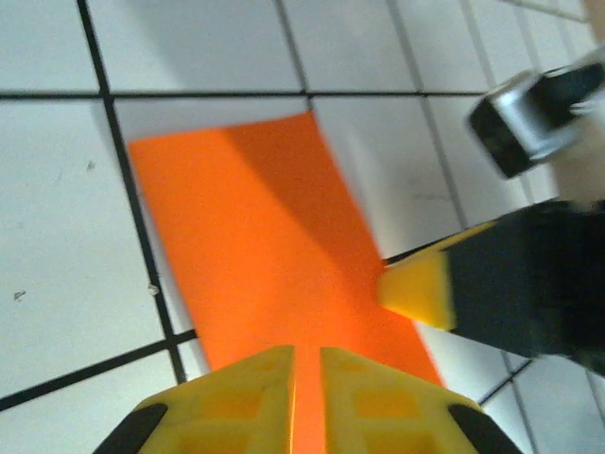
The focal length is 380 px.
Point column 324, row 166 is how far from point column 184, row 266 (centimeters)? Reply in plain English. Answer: About 9.0 cm, straight-line.
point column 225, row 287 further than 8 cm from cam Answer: yes
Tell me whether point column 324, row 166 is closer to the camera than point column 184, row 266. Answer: no
